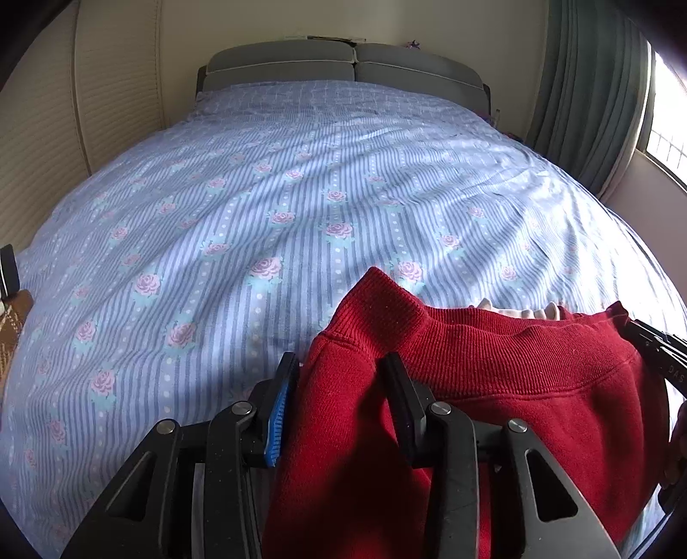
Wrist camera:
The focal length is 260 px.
How far back from the lens is pixel 289,204 (cm)? Number only. 24.7
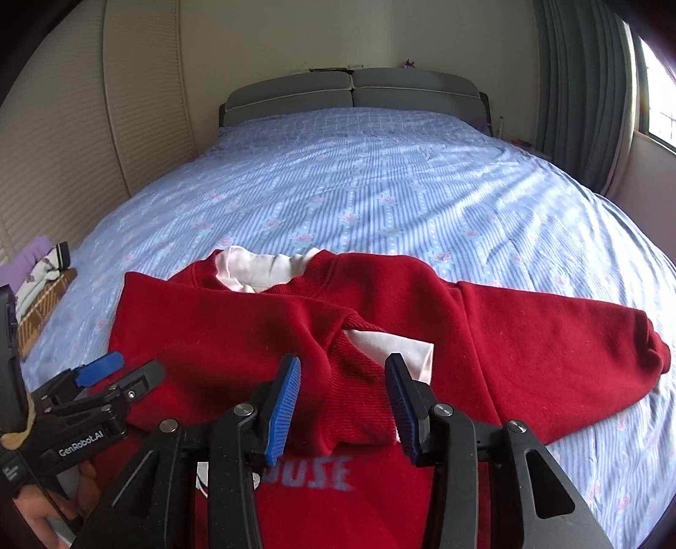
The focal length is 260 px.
How far back from the lens is pixel 218,485 (cm)? Number only. 4.3
